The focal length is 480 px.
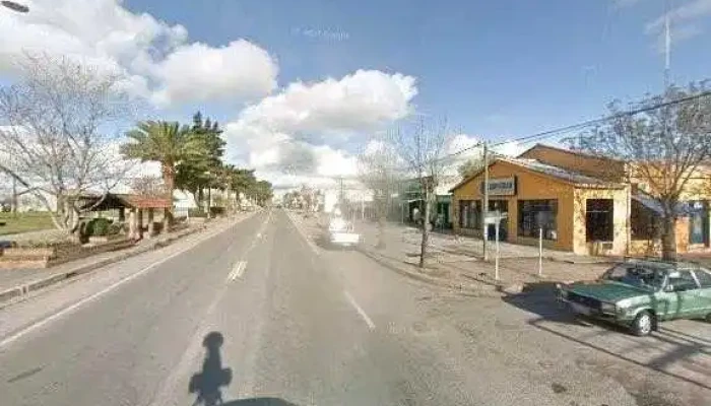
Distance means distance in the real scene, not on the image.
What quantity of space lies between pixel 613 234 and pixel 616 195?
202cm

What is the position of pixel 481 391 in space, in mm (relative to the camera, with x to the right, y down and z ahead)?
(1561, 2325, 5941)

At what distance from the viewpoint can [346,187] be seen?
73.4 m

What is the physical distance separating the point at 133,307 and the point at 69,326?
174 cm

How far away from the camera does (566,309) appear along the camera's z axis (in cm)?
1150

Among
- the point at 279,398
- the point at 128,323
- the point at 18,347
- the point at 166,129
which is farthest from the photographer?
the point at 166,129

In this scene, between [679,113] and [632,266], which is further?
[679,113]

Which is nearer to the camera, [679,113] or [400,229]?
[679,113]

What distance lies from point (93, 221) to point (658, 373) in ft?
90.1

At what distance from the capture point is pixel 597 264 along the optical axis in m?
20.2

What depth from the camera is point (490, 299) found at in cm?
1270

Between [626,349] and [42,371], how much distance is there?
9.01m

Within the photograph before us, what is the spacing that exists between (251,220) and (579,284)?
57.1 metres

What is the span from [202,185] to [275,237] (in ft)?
102

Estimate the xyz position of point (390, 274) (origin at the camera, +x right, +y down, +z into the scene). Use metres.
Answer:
(1.21, 2.47, 16.58)

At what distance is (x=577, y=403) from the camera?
18.7 ft

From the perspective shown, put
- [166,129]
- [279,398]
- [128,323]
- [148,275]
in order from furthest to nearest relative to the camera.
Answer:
1. [166,129]
2. [148,275]
3. [128,323]
4. [279,398]

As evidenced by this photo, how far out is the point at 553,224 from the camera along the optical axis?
25406 millimetres

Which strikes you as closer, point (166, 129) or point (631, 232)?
point (631, 232)

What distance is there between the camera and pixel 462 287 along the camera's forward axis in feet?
46.4

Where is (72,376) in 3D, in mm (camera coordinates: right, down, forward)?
(-3661, 2241, 6230)

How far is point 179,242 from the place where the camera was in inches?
1189

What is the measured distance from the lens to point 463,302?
12.0 meters
